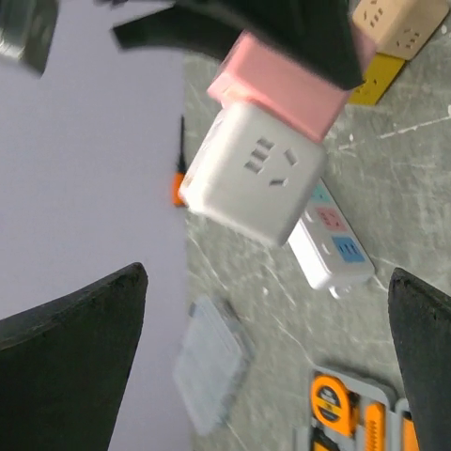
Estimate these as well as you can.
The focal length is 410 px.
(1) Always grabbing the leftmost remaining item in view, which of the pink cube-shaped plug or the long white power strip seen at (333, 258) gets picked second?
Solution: the long white power strip
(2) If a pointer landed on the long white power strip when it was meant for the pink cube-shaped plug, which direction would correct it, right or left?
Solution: left
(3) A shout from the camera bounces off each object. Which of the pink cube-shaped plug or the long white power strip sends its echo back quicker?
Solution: the pink cube-shaped plug
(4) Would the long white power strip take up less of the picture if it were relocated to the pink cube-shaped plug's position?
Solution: no
